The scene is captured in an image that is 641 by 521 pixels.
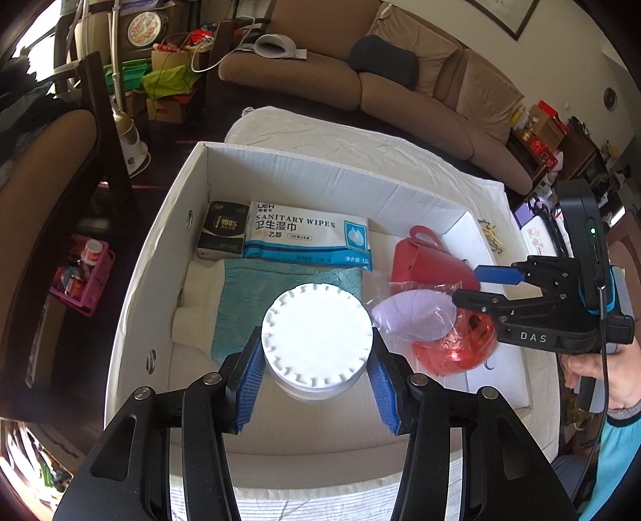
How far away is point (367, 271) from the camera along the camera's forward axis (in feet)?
1.080

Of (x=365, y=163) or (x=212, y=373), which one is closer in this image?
(x=212, y=373)

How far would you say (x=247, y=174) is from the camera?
0.276m

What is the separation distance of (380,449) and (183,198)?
328 millimetres

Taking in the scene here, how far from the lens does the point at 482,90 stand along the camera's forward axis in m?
1.017

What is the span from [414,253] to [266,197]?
20.1 cm

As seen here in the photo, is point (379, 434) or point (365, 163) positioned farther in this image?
point (365, 163)

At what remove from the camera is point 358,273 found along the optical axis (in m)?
0.280

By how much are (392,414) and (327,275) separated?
219 millimetres

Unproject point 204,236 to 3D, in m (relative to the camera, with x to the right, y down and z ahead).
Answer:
(-0.125, -0.033, 0.258)

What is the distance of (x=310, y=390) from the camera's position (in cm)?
8.1

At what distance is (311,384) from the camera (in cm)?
7.9

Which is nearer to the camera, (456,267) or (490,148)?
(456,267)

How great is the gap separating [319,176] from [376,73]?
1.175 meters

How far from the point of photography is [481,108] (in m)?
1.101

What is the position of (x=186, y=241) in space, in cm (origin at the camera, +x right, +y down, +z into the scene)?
(-13.6, -2.5, 23.5)

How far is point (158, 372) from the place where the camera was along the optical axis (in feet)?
0.566

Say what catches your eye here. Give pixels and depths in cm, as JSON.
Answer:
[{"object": "white bottle", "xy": [316, 324], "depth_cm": 9.2}, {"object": "white cardboard box", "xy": [320, 188], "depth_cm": 30.2}]
